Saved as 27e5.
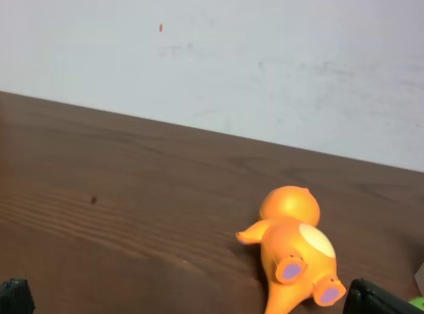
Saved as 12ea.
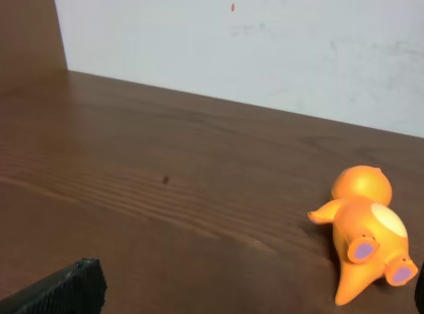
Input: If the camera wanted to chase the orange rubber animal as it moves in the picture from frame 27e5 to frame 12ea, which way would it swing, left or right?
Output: right
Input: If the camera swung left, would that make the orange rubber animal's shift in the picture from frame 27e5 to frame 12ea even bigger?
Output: yes
